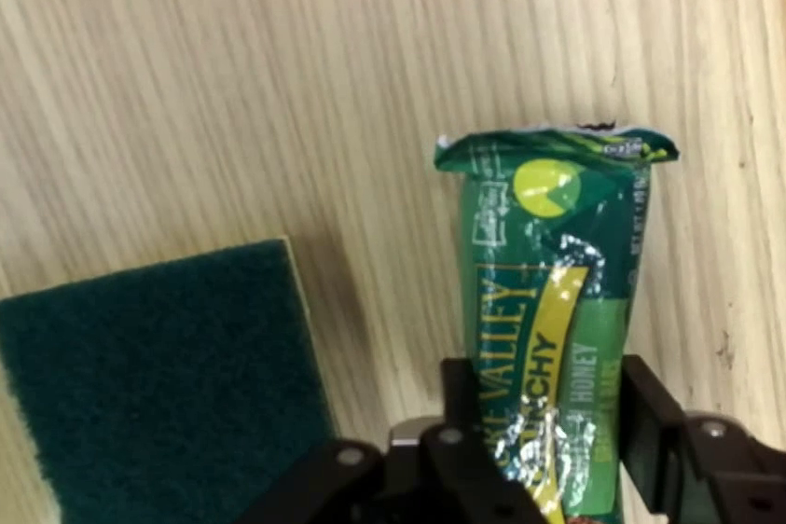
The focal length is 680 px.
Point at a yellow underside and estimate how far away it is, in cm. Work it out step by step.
Pixel: (162, 428)
Endpoints: (42, 470), (325, 397)
Size in pixels = √((325 - 42)² + (470 - 397)²) = 292 px
Real size ≈ 7.0 cm
Distance from the camera = focal length × real size / size in pixels = 680 × 7.0 / 292 = 16.3 cm
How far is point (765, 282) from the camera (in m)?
0.18
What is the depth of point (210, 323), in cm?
15.9
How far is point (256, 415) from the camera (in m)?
0.16
